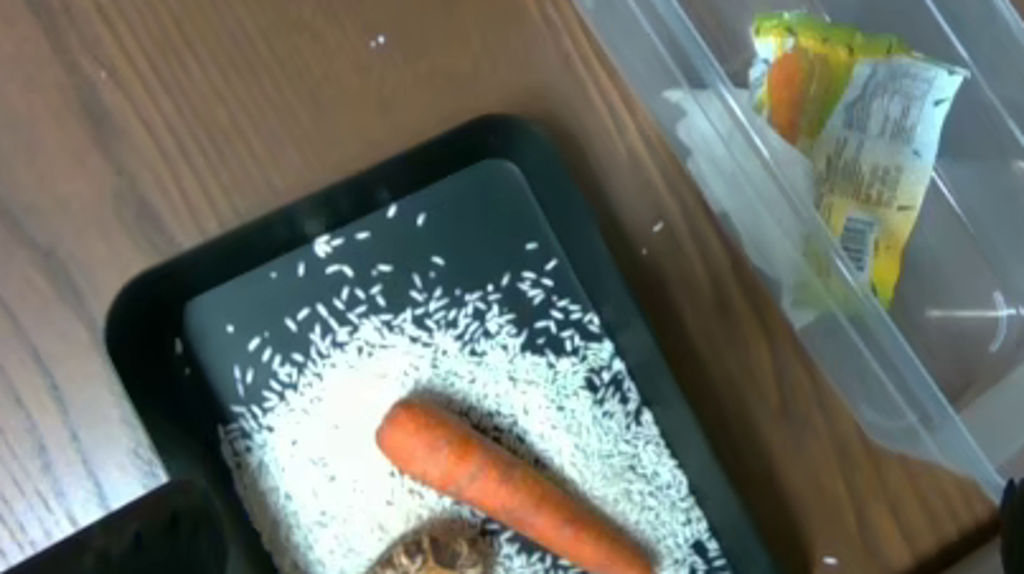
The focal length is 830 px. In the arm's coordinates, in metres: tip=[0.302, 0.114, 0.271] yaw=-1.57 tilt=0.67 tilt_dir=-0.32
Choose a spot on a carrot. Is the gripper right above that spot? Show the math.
Carrot: pixel (433, 443)
Spot straight below the gripper: (456, 408)
Offset right in the picture ≈ -0.010 m
Offset up in the picture ≈ -0.013 m
Picture right, in the arm's axes = (cos(yaw), sin(yaw)) = (cos(-1.57), sin(-1.57)) = (0.001, -1.000)
Picture up, in the arm's axes = (-sin(yaw), cos(yaw)) = (1.000, 0.001)
Move = offset right × picture right + offset up × picture up = -0.010 × (0.001, -1.000) + (-0.013) × (1.000, 0.001) = (-0.013, 0.010) m
New position = tip + move = (0.302, 0.114) + (-0.013, 0.010) = (0.289, 0.124) m
Length of the move = √((-0.013)² + 0.010²) = 0.016 m
Lined up (within 0.02 m)? 0.016 < 0.02, so yes
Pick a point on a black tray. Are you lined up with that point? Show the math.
Black tray: pixel (184, 392)
Spot straight below the gripper: (456, 408)
Offset right in the picture ≈ -0.111 m
Offset up in the picture ≈ 0.006 m
Picture right, in the arm's axes = (cos(yaw), sin(yaw)) = (cos(-1.57), sin(-1.57)) = (0.001, -1.000)
Picture up, in the arm's axes = (-sin(yaw), cos(yaw)) = (1.000, 0.001)
Move = offset right × picture right + offset up × picture up = -0.111 × (0.001, -1.000) + 0.006 × (1.000, 0.001) = (0.006, 0.111) m
New position = tip + move = (0.302, 0.114) + (0.006, 0.111) = (0.308, 0.225) m
Length of the move = √(0.006² + 0.111²) = 0.111 m
Lined up (within 0.02 m)? 0.111 ≥ 0.02, so no
